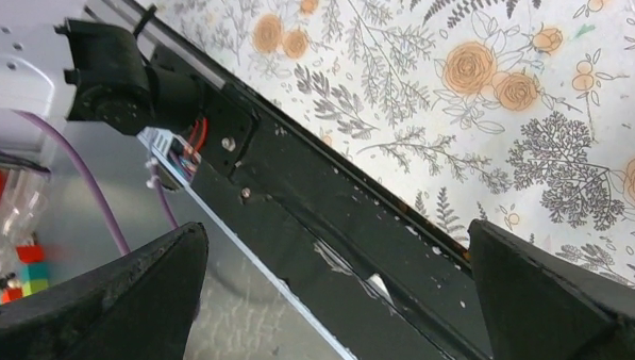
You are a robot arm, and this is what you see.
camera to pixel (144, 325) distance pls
10.5 centimetres.
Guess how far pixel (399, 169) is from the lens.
37.3 centimetres.
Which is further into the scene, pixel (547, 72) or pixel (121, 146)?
Pixel (121, 146).
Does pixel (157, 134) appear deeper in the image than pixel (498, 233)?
Yes.
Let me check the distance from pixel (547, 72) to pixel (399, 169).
13.0 centimetres.
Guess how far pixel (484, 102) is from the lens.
33.4 centimetres.
